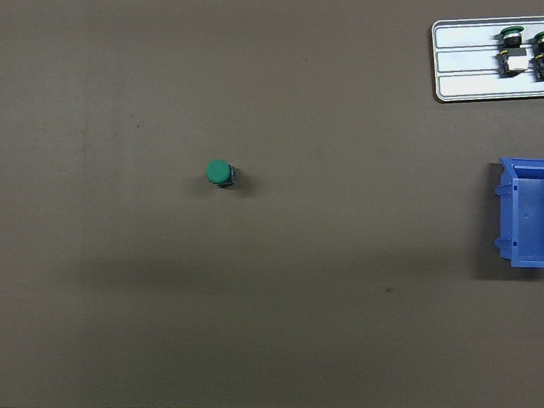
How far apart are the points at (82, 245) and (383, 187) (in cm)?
52.8
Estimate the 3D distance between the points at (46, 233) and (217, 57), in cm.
42.6
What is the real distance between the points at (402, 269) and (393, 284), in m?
0.030
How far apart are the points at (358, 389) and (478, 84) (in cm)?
56.9
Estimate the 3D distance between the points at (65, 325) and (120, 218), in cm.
19.8
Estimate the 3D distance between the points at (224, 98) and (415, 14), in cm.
37.5
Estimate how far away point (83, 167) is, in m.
0.847
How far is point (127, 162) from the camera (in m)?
0.853
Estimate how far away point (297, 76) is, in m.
0.872
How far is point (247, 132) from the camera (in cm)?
85.9
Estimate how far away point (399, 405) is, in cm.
81.8
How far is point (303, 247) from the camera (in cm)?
84.2
